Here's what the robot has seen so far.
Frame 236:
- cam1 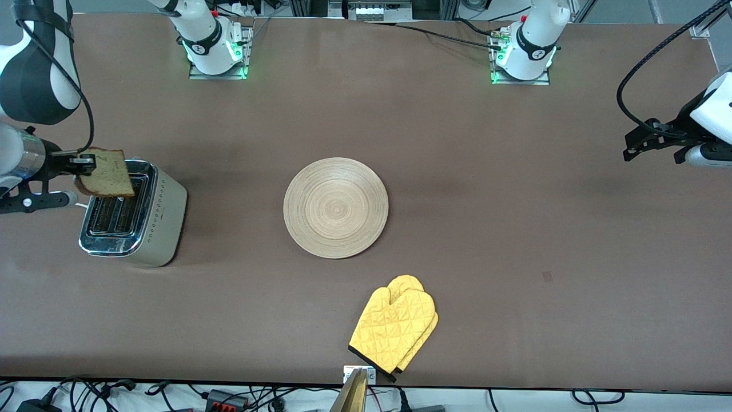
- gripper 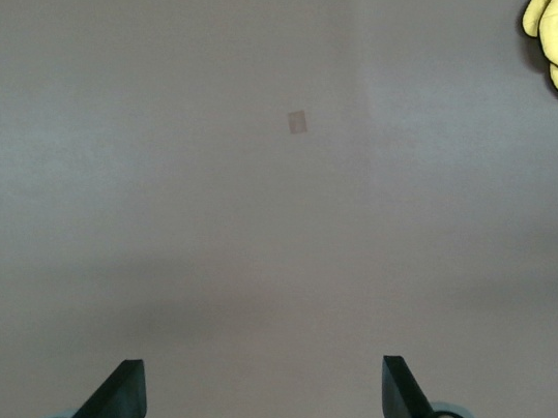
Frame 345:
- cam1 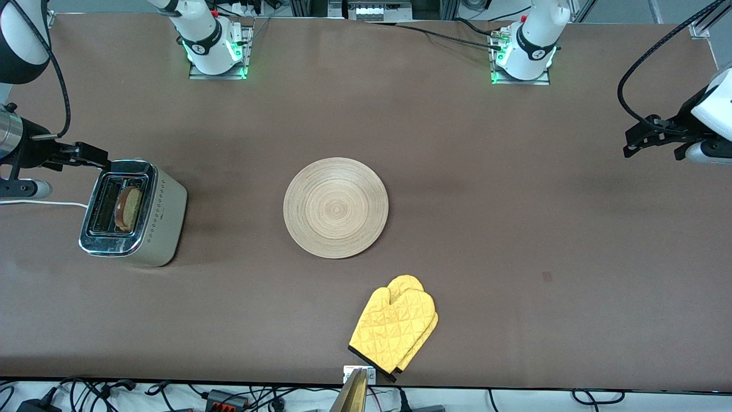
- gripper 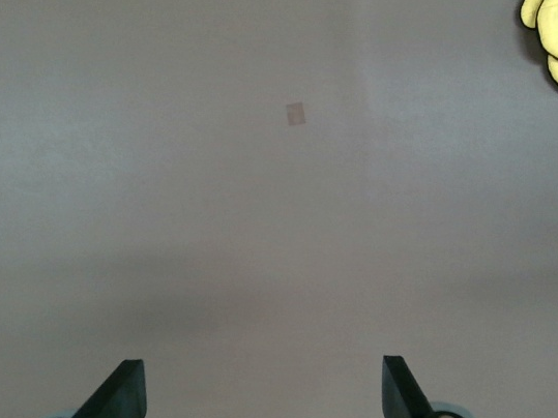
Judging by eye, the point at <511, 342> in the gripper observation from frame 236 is 0.56 m from the camera.
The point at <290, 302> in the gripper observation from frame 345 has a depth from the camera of 0.57 m.
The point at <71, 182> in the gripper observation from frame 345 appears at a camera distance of 0.57 m.
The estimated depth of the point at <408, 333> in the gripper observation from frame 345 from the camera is 0.57 m.
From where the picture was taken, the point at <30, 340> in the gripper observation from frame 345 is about 0.59 m away.
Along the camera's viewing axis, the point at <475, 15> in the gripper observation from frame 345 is 0.53 m out.
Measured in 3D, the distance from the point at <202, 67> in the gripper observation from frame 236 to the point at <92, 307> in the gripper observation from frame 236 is 0.37 m.
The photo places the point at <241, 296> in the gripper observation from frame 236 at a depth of 0.57 m.
